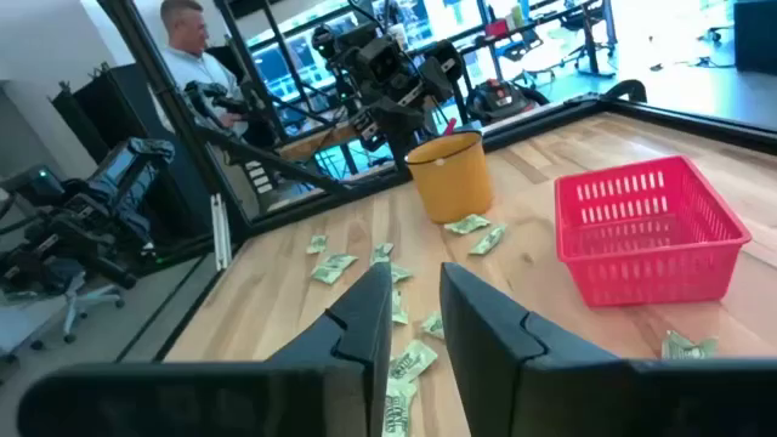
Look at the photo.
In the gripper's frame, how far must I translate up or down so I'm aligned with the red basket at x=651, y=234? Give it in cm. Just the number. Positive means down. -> 8.8
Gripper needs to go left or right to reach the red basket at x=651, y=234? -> right
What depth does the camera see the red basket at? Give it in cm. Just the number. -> 36.1
